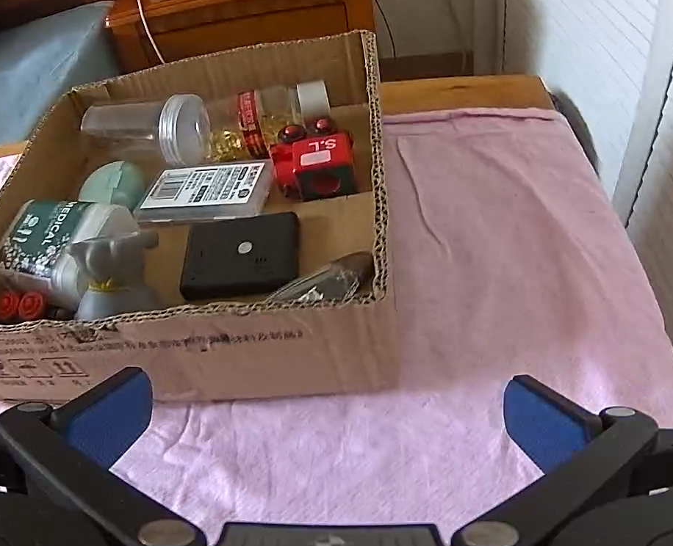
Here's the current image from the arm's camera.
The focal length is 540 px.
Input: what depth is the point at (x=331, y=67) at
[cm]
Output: I'd say 39.0 cm.
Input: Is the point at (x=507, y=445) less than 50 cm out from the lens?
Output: yes
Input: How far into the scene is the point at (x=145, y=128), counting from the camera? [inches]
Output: The camera is 14.6 in from the point at (x=145, y=128).
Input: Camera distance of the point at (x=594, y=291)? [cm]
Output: Depth: 28.4 cm.
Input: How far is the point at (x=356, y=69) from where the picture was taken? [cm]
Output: The camera is 39.1 cm from the point at (x=356, y=69).
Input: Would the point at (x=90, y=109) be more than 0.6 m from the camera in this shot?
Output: no
